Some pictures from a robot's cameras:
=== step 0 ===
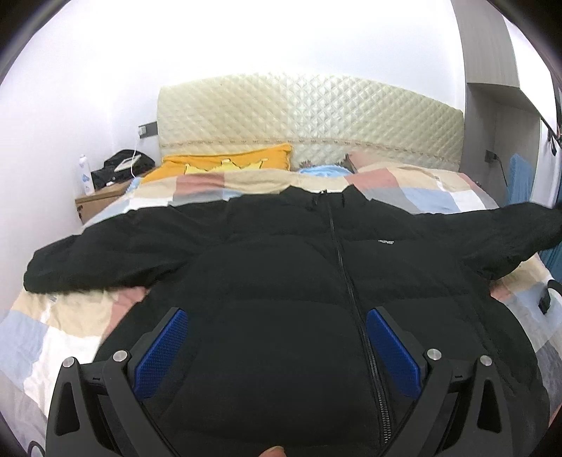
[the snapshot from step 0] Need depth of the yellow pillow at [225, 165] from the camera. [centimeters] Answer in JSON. {"answer_cm": 73.9}
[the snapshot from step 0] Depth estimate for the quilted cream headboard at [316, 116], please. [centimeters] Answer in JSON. {"answer_cm": 86.2}
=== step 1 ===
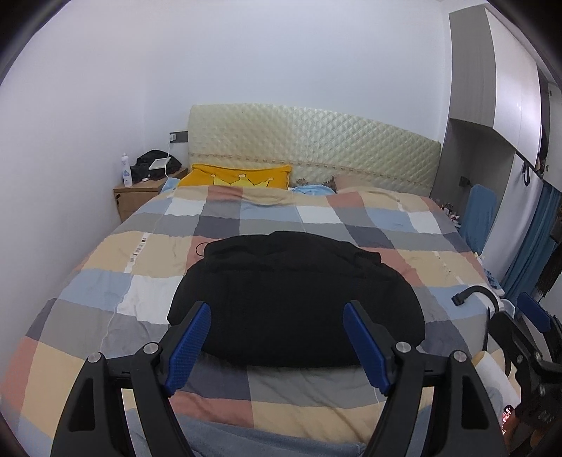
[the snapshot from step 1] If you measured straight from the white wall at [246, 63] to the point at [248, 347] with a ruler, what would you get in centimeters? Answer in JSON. {"answer_cm": 148.8}
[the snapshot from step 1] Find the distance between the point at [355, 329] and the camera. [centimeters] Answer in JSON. {"answer_cm": 9.3}
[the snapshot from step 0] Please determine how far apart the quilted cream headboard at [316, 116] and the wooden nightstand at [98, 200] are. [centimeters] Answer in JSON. {"answer_cm": 112.4}
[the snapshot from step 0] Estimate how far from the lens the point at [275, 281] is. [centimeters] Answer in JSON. {"answer_cm": 27.3}
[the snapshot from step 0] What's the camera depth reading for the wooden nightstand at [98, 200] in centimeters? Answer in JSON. {"answer_cm": 76.5}
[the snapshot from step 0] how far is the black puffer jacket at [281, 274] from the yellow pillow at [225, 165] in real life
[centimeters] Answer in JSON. {"answer_cm": 59.8}
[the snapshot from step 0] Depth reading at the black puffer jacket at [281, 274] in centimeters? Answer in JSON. {"answer_cm": 28.3}
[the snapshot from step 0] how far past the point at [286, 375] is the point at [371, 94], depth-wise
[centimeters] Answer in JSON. {"answer_cm": 61.8}
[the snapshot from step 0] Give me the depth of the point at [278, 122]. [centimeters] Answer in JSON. {"answer_cm": 88.1}
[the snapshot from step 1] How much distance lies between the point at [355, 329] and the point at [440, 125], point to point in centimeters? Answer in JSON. {"answer_cm": 177.2}
